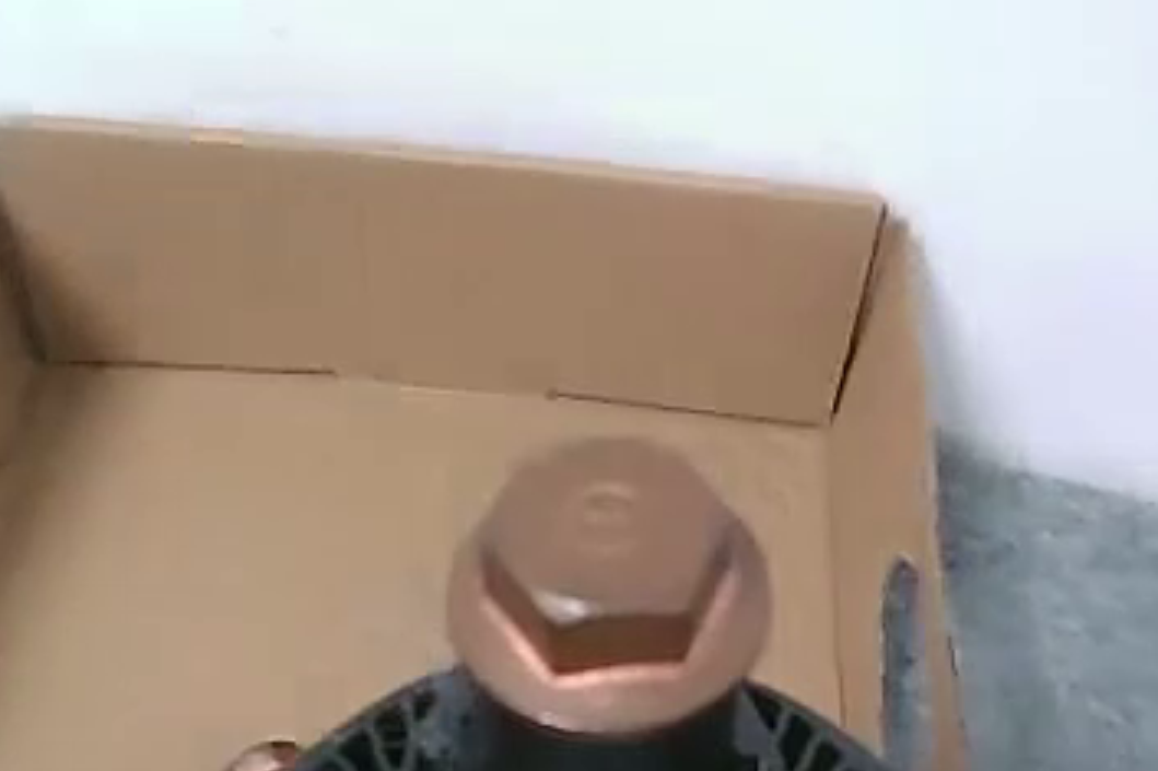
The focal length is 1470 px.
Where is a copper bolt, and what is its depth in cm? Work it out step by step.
Location: (608, 582)
Opposite edges: (495, 694), (718, 495)
Size in the image = sqrt((718 - 495)**2 + (694 - 495)**2) = 299 px
Physical size ~ 2.1 cm
Depth = focal length * physical size / size in the image = 1470 * 2.1 / 299 = 10.3 cm
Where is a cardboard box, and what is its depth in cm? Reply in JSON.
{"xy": [106, 506], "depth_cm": 32.5}
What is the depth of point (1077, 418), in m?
0.348
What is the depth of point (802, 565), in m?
0.336
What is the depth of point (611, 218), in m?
0.320
